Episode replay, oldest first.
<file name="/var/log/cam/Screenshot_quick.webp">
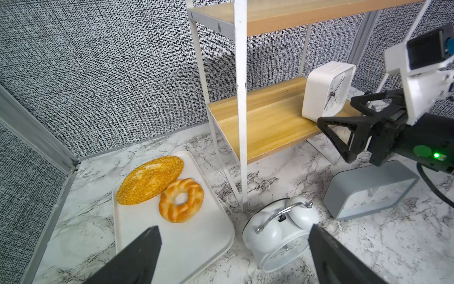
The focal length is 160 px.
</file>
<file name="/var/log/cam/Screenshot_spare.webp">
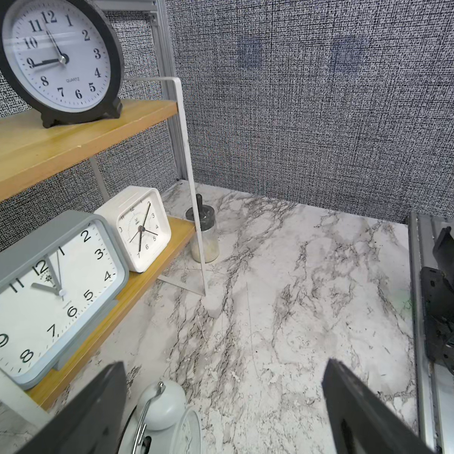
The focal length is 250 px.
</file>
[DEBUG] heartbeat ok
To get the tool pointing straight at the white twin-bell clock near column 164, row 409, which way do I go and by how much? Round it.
5 cm to the left, 16 cm down
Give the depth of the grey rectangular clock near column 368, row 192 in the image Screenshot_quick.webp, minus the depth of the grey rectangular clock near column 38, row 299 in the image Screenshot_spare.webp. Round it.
4 cm
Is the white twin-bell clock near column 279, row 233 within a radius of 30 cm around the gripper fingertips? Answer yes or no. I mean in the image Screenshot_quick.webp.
yes
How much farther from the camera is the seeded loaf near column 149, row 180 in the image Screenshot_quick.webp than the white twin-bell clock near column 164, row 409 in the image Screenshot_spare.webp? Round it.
14 cm
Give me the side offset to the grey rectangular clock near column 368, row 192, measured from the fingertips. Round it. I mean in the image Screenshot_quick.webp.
24 cm to the right
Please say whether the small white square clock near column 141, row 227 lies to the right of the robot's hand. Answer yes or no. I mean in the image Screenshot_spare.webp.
no
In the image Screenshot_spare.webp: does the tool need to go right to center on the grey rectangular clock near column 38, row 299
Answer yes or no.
no
